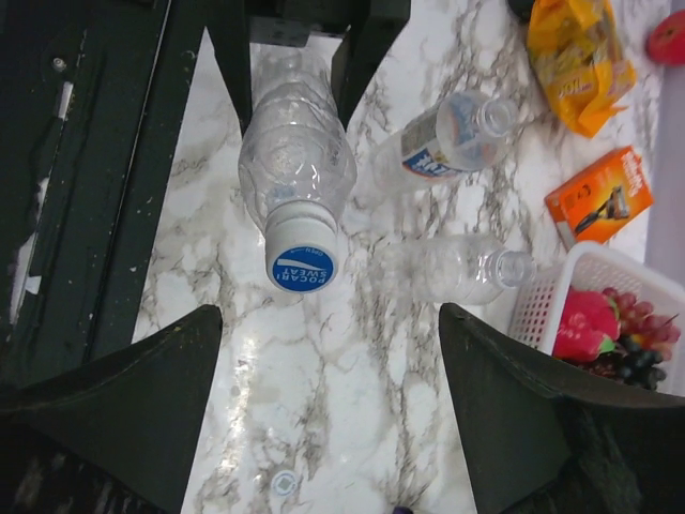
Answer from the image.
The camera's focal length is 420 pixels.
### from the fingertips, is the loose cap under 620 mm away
Yep.

